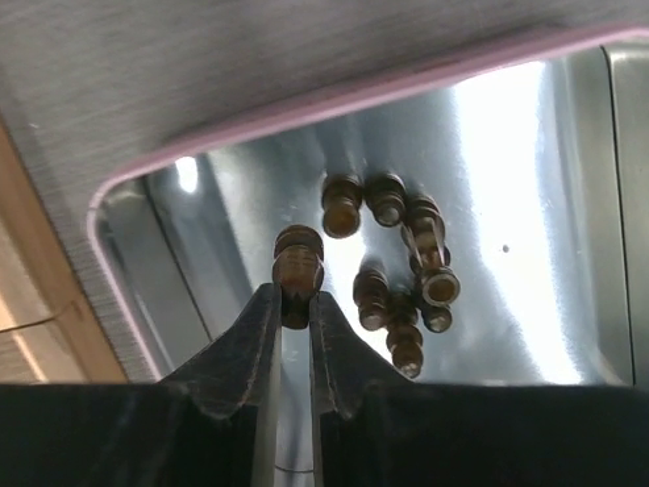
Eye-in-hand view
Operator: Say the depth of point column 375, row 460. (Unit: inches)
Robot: 1.8 in
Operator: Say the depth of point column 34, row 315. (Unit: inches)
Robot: 8.3 in
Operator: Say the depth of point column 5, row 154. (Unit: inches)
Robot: 8.0 in
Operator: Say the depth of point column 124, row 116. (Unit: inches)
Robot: 8.0 in
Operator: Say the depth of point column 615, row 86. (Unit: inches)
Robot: 7.4 in
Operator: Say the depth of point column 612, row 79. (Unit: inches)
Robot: 7.4 in
